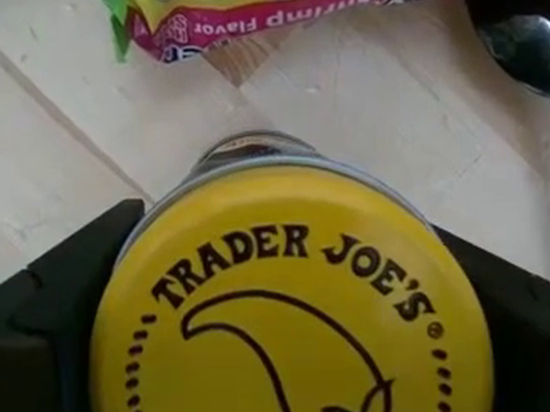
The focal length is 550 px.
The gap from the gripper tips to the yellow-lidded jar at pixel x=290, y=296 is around 4.7 centimeters.
